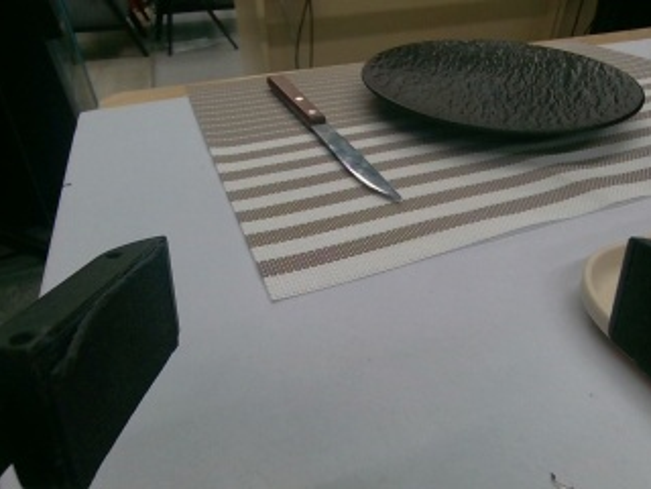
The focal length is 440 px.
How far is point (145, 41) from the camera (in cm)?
301.9
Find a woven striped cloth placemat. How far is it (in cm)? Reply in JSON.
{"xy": [485, 188], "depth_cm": 25.6}
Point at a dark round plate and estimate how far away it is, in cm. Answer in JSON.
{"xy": [509, 86], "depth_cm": 36.5}
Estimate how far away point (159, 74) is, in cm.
252.3
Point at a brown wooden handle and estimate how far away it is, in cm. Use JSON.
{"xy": [281, 86], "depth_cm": 36.2}
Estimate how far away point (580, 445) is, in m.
0.14
